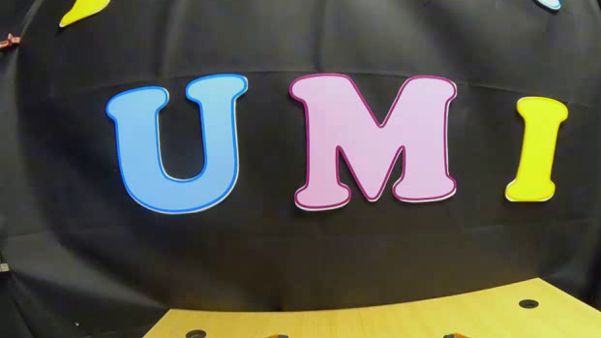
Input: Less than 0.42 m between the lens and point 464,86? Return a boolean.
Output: false
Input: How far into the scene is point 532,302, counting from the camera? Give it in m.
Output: Point 532,302 has a depth from the camera of 0.548 m.
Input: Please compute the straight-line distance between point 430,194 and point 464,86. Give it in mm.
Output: The distance separating point 430,194 and point 464,86 is roughly 289 mm.
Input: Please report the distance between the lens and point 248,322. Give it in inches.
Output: Along the camera's viewing axis, point 248,322 is 26.3 in out.
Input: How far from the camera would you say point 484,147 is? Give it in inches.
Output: Point 484,147 has a depth from the camera of 24.1 in.
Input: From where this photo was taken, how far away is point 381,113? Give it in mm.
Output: The distance from the camera to point 381,113 is 615 mm.
